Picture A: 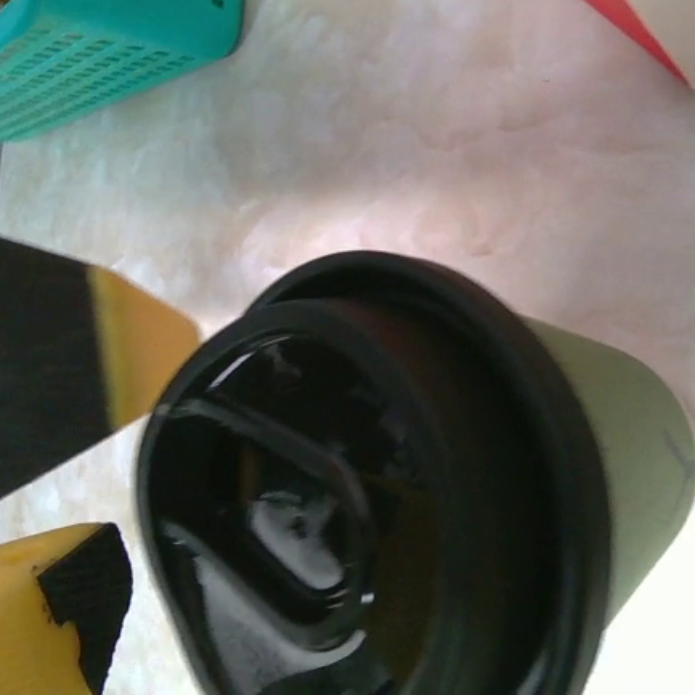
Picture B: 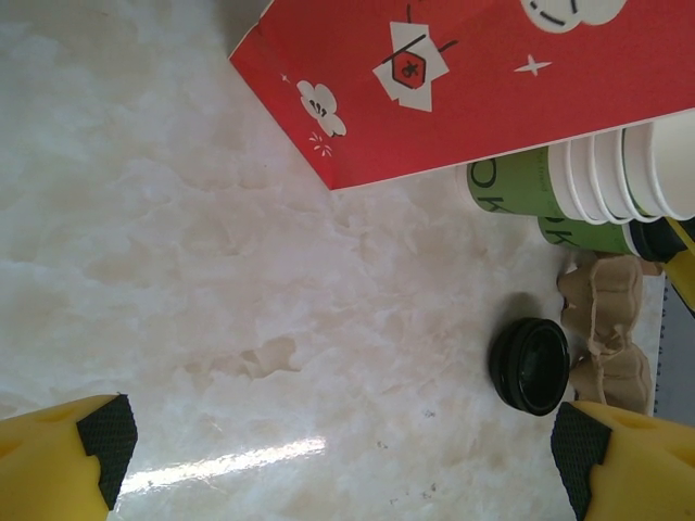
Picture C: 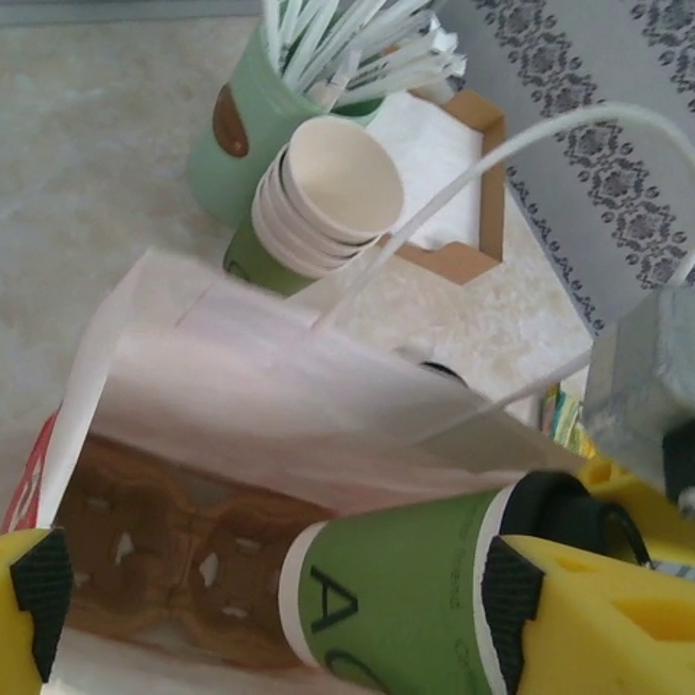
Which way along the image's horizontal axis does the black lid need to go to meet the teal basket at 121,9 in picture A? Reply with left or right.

Left.

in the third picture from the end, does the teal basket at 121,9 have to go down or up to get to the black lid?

Down.

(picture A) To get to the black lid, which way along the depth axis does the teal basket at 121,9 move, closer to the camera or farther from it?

Closer.

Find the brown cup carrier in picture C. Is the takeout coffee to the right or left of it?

Right.

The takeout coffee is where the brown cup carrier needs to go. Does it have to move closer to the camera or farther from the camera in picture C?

Closer.

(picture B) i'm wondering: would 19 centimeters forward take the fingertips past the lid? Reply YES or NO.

NO.

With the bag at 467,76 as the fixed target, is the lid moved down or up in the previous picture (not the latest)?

Up.

